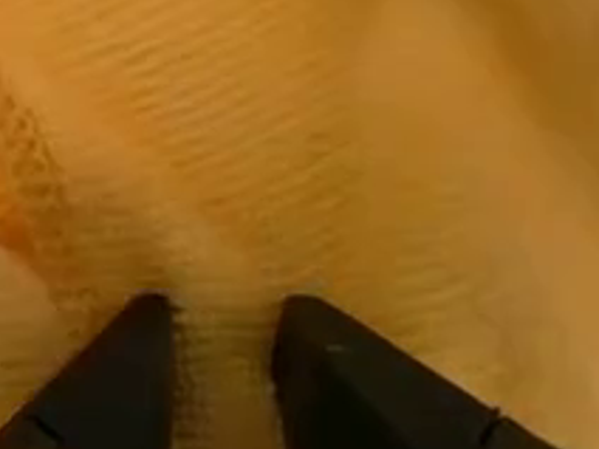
what is distance of the spot at pixel x=32, y=419 to the camera
A. 2.2 cm B. 4.0 cm C. 1.2 cm D. 7.1 cm
D
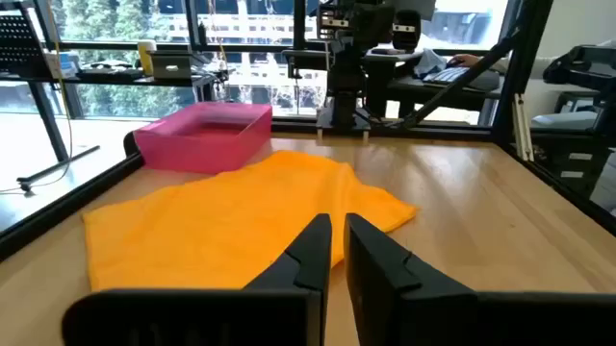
what is distance of the spot at pixel x=156, y=67 to the camera
A. 139.6 cm B. 197.0 cm C. 98.9 cm D. 278.1 cm
B
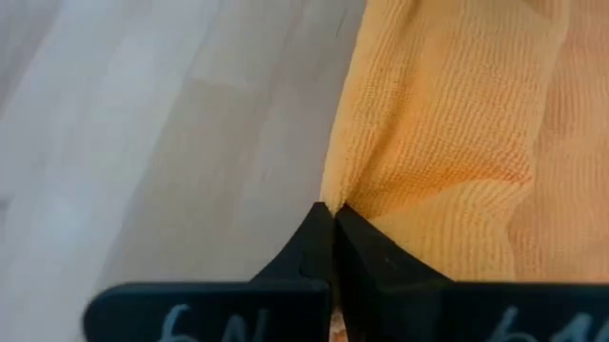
what is distance of the spot at pixel x=186, y=131 to the camera
A. 14.8 cm B. 20.8 cm
A
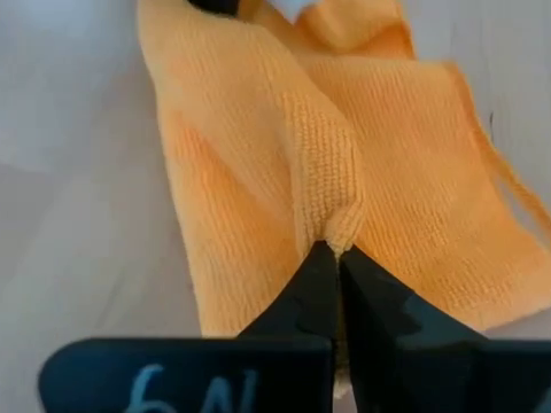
what is distance of the spot at pixel x=266, y=140 to the camera
A. 12.6 cm B. 24.8 cm C. 48.6 cm D. 6.4 cm
A
